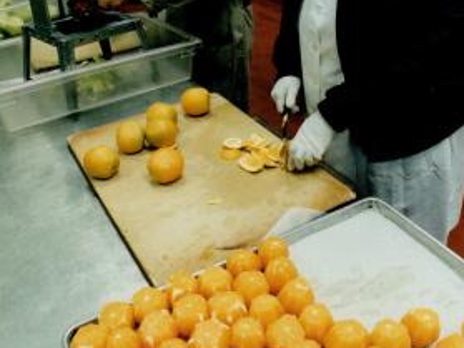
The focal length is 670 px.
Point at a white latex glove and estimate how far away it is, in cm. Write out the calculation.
Location: (310, 142)
Endpoints: (293, 170), (323, 119)
Span in the image = √((323 − 293)² + (170 − 119)²) = 59 px
Real span ≈ 12.8 cm
Distance = focal length × real span ÷ span in the image = 670 × 12.8 ÷ 59 = 145.4 cm
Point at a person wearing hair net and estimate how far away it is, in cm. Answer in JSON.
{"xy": [373, 15], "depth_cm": 145.5}
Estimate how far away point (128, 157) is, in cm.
151.6
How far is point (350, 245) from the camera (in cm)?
122.8
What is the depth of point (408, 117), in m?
1.511
